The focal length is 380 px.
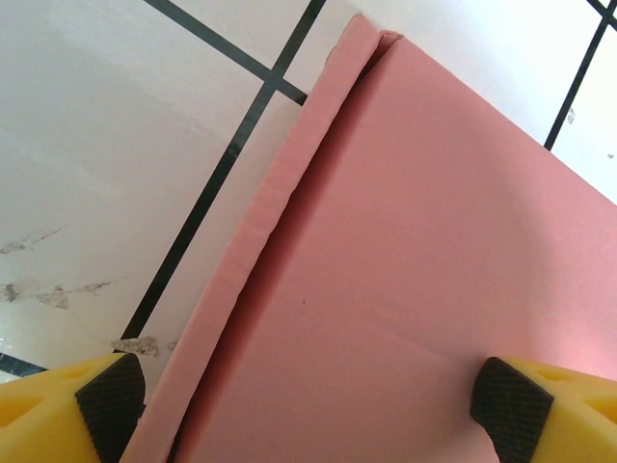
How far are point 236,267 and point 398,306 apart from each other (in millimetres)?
44

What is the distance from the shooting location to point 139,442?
81mm

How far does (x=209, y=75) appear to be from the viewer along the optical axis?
106 millimetres

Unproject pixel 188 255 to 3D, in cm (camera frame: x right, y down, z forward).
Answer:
(-3.3, 0.6, 10.7)

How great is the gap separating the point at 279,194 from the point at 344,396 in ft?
0.178

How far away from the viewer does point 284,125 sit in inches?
4.46

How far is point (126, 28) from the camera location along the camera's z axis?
0.326ft

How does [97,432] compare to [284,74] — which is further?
[284,74]

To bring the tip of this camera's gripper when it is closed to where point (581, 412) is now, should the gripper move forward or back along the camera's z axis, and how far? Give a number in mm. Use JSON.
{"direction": "back", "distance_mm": 30}

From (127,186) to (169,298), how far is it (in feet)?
0.106

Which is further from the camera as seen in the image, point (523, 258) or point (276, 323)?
point (523, 258)

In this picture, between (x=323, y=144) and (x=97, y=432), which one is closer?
(x=97, y=432)

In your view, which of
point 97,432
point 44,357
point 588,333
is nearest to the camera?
point 97,432

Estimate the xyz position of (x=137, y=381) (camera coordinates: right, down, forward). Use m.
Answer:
(-0.041, 0.036, 0.093)

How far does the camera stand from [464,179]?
11.1cm

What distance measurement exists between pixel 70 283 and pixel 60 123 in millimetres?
41

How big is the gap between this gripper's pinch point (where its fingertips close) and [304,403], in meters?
0.008

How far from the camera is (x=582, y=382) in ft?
0.244

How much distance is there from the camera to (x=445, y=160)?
0.110m

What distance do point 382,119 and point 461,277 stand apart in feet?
0.163

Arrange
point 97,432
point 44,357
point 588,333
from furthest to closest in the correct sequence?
point 588,333 > point 44,357 > point 97,432

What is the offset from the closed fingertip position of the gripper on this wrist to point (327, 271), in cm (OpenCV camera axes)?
(0.4, -2.5, 0.3)

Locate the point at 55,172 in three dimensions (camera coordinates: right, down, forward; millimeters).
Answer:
(-64, -16, 96)

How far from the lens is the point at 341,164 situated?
99 millimetres

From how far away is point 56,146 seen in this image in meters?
0.096

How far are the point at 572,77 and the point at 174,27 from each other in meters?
0.146

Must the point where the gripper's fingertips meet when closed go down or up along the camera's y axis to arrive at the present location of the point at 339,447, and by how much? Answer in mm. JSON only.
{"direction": "down", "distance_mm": 20}
